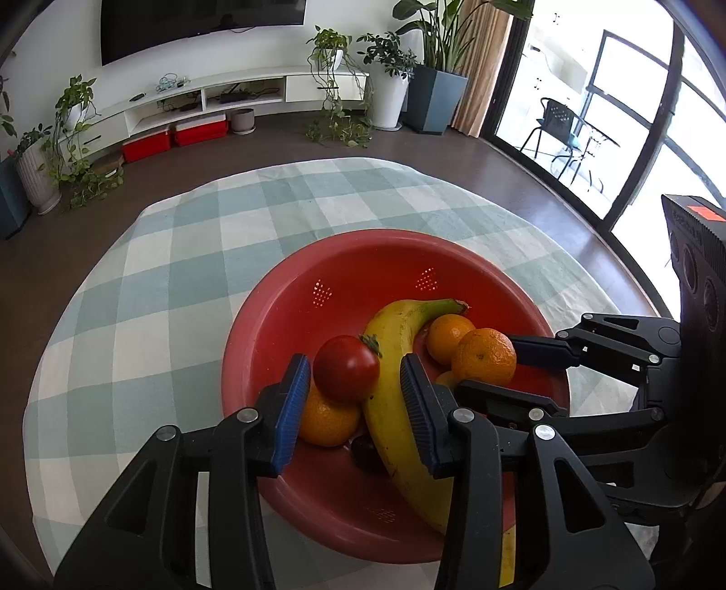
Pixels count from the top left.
How far into the scene is the spot at (327, 65), counting from the camera? Answer: 125 centimetres.
how far is the spot at (353, 503) from the spot at (204, 133) in real life Answer: 193 centimetres.
Which is at a greater distance from the camera, the spot at (413, 334) or the spot at (263, 108)? Answer: The spot at (263, 108).
Which is the closer of the two, the spot at (353, 503) or the spot at (561, 213)? Answer: The spot at (353, 503).
Work out how far the spot at (514, 381) is from the spot at (561, 213). Answer: 200 centimetres.
Between the spot at (514, 381) and the spot at (204, 133), which is further from where the shot was taken? Answer: The spot at (204, 133).
Measure the spot at (413, 334) to the spot at (263, 108), straight line. Answer: 207 centimetres.
